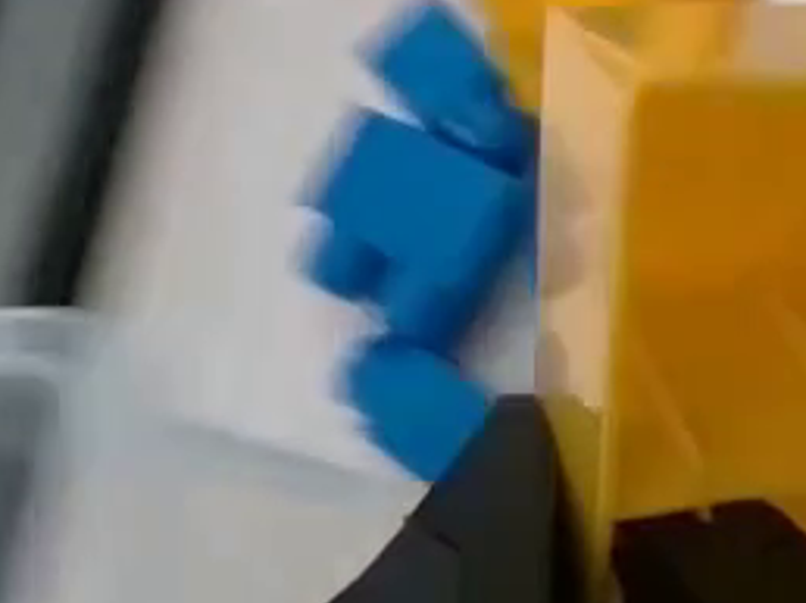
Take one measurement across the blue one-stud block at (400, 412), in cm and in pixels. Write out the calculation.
True size ≈ 3.1 cm
Endpoints: (375, 443), (443, 361)
Size in the image = sqrt((443 - 375)^2 + (443 - 361)^2) = 107 px
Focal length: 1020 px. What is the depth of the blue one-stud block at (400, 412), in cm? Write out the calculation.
Depth = focal length * true size / size in the image = 1020 * 3.1 / 107 = 29.6 cm
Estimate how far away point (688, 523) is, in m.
0.076
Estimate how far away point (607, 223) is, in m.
0.074
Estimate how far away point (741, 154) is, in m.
0.070
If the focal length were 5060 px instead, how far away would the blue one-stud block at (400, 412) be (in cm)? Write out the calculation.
Depth = focal length * true size / size in the image = 5060 * 3.1 / 107 = 146.6 cm
